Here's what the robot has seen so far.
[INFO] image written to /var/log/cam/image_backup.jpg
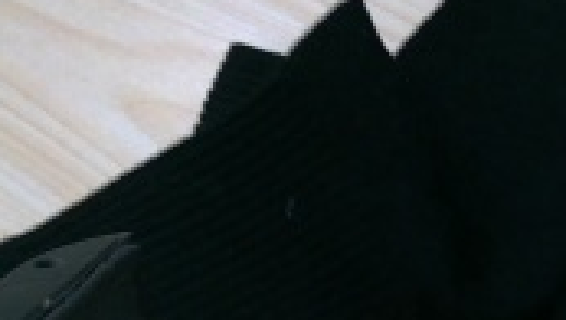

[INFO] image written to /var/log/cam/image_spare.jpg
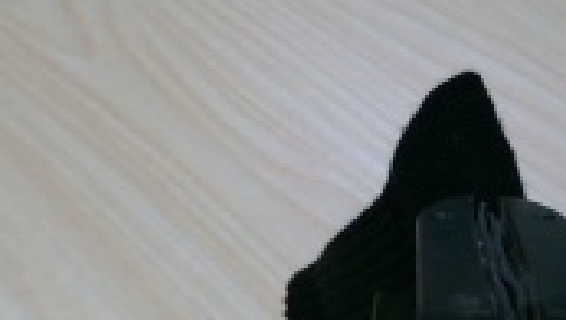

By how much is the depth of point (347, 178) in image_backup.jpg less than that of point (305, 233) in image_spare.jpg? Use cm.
12
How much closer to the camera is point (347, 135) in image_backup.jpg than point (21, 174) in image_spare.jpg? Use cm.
16
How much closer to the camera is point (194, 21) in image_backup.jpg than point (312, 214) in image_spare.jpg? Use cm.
7
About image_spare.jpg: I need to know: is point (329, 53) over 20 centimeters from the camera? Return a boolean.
true
